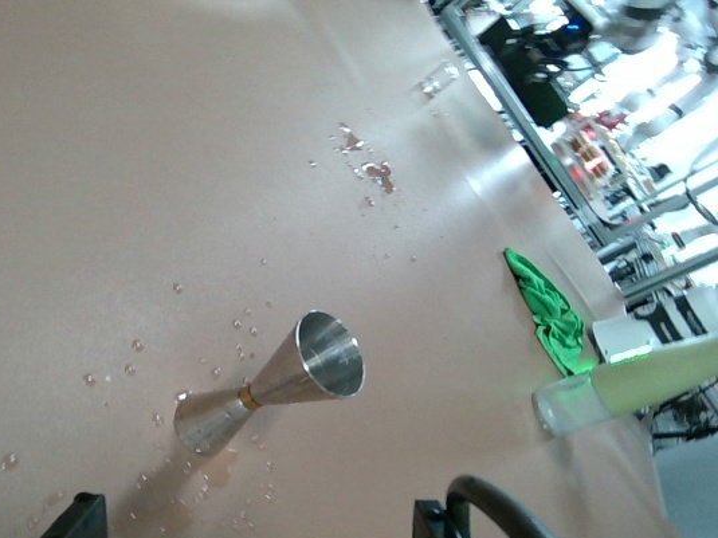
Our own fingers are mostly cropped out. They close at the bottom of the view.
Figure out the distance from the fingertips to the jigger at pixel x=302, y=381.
9.6 cm
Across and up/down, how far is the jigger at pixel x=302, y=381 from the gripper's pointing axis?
right by 1.5 cm, up by 2.8 cm
